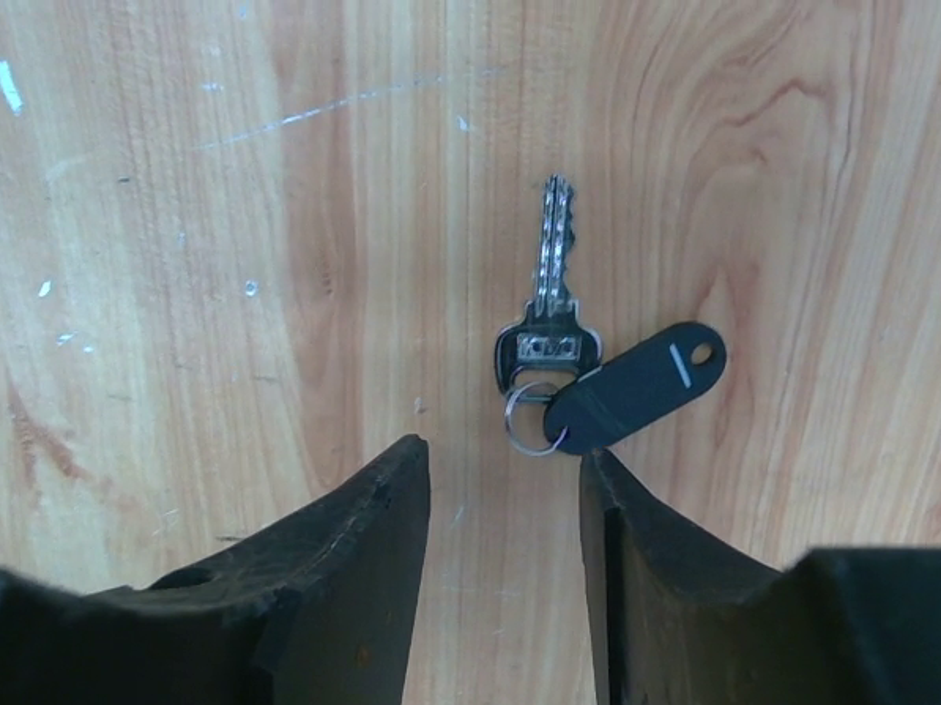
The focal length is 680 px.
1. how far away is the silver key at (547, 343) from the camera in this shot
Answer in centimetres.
15.8
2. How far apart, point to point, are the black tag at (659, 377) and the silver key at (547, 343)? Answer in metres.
0.029
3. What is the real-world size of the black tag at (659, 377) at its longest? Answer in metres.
0.048
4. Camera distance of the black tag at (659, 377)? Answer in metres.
0.164
